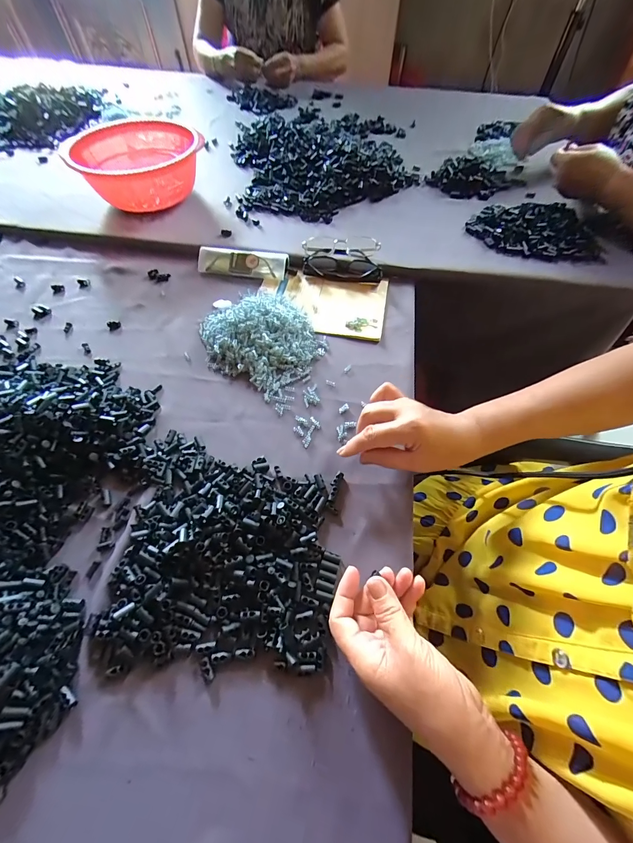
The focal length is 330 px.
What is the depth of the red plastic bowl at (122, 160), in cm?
64.3
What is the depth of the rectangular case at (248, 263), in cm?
56.8
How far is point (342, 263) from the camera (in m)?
0.544
